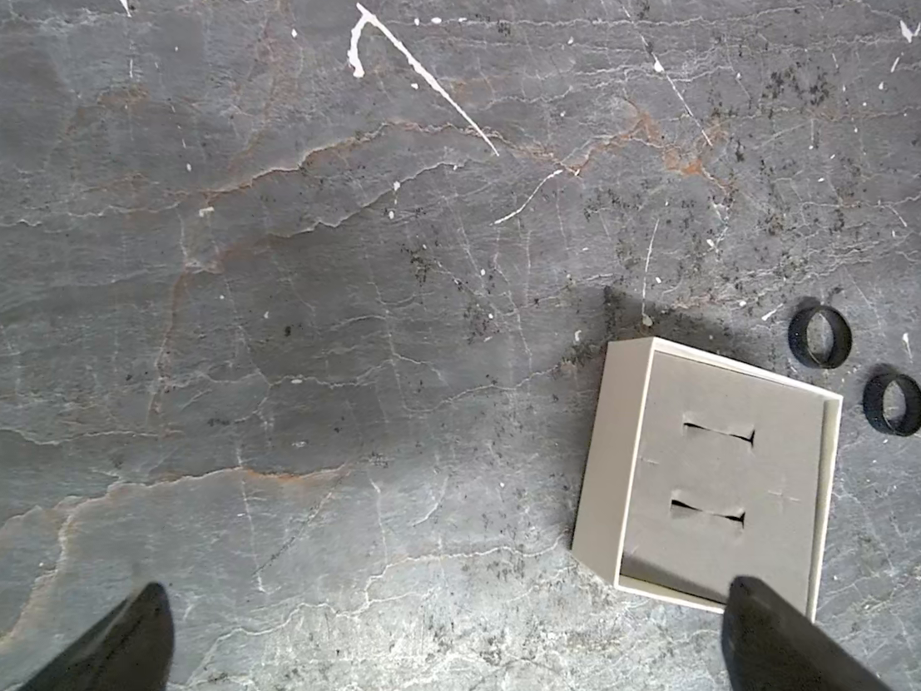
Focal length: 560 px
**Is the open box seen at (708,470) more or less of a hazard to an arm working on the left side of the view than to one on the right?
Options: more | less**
less

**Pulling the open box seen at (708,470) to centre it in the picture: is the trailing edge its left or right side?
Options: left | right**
right

